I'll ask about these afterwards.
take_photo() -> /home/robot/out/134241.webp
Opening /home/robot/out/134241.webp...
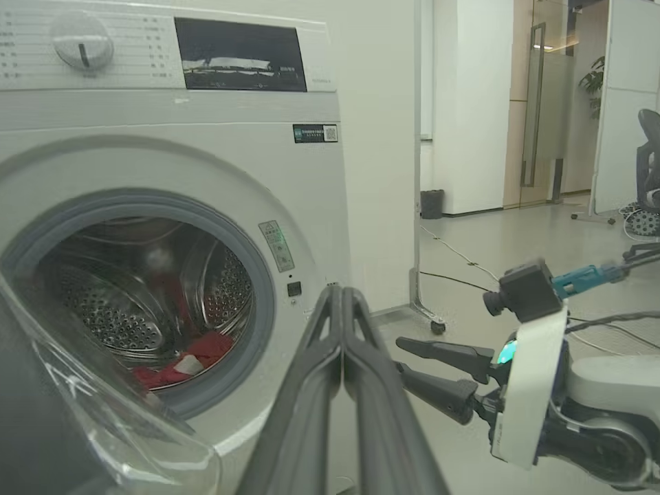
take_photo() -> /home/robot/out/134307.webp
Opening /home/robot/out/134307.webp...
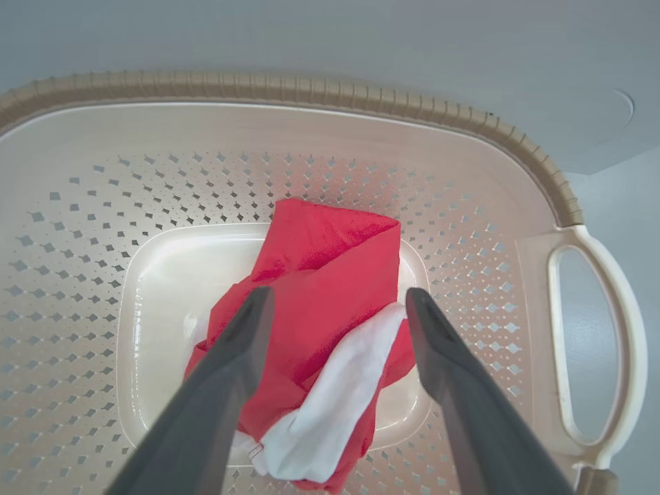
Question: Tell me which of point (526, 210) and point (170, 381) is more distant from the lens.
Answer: point (170, 381)

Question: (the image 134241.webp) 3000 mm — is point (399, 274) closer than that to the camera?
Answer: Yes.

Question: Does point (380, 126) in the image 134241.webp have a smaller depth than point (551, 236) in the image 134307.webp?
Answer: No.

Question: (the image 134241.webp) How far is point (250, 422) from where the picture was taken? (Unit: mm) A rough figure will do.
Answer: 518

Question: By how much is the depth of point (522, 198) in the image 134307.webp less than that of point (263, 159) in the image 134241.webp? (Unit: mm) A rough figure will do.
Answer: 262

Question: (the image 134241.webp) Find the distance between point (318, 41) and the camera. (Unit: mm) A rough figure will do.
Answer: 384

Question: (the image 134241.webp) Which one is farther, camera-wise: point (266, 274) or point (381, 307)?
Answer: point (381, 307)

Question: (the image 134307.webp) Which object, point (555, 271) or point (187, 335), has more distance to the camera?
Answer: point (187, 335)

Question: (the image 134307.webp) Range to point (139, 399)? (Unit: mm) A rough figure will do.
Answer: 211

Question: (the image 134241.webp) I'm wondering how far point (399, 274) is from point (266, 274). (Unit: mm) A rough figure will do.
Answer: 883

